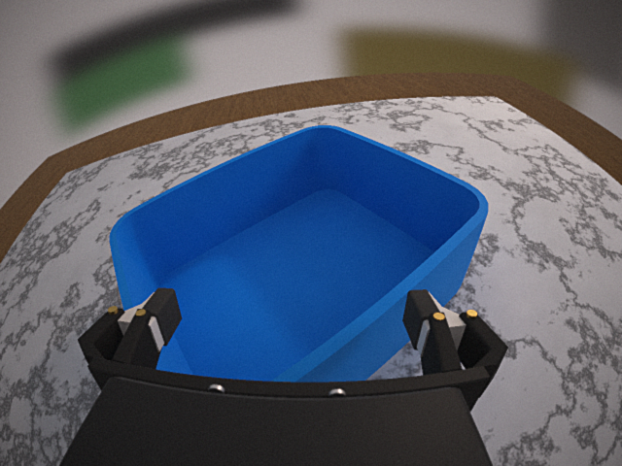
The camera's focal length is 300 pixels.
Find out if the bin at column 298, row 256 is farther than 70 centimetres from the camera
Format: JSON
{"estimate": false}
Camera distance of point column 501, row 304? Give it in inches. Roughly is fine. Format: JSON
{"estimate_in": 9}
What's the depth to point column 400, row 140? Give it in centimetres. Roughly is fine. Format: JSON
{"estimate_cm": 45}
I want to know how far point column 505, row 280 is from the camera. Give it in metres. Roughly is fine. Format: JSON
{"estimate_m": 0.24}
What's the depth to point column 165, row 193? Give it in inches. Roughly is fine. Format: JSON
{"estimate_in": 10}
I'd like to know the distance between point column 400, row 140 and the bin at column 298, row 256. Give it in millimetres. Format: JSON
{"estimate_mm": 285}
